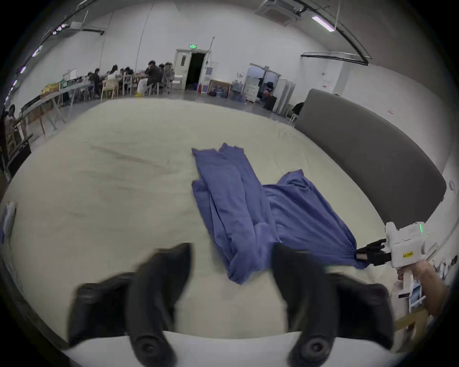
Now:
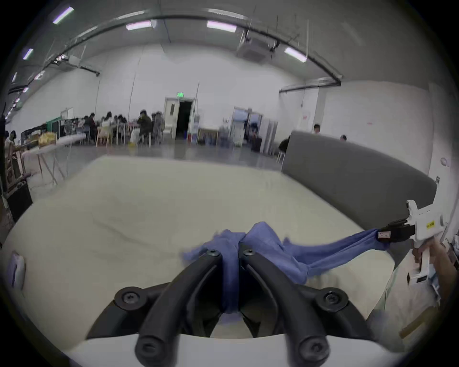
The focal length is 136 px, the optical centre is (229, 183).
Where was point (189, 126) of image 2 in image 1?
[200, 78]
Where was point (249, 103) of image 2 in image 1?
[266, 62]
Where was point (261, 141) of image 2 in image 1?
[275, 100]
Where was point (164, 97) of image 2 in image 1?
[174, 49]
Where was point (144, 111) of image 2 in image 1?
[153, 62]
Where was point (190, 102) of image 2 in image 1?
[203, 53]
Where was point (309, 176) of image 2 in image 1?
[323, 135]
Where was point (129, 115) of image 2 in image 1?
[136, 69]
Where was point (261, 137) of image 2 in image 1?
[276, 96]
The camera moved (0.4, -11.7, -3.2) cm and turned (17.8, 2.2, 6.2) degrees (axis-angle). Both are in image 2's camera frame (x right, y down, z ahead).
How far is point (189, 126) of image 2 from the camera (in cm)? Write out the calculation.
In image 1: (200, 78)
Lens distortion: too large to triangulate
Depth ≈ 615.4 cm
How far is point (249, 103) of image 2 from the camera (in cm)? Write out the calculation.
In image 1: (266, 62)
Lens distortion: too large to triangulate
Depth ≈ 635.7 cm
